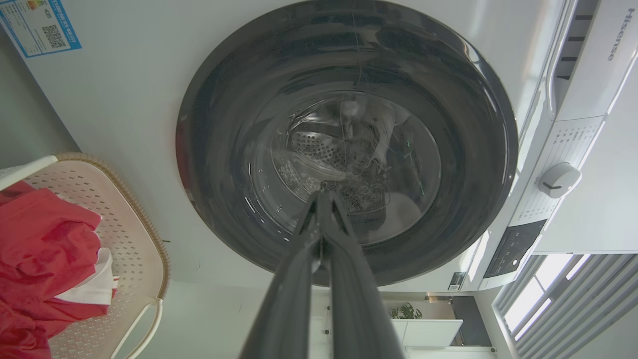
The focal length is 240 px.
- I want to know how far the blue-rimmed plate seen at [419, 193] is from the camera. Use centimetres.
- I can't find the blue-rimmed plate in this picture.
- Where in the image do you see a white control knob, and how far from the camera (in centimetres)?
- [558, 180], 35 cm
